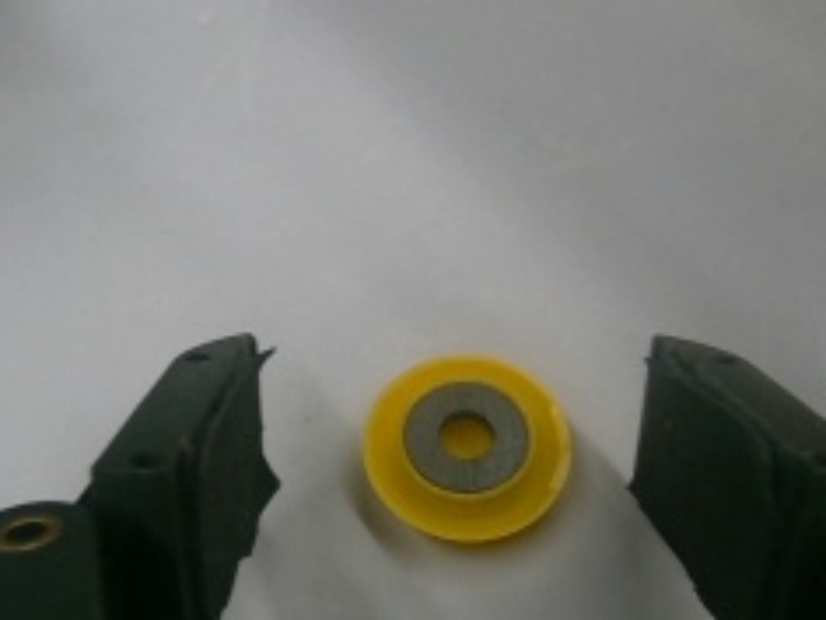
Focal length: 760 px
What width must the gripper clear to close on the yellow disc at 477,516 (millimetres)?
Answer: about 29 mm
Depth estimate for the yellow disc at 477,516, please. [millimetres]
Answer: about 103 mm
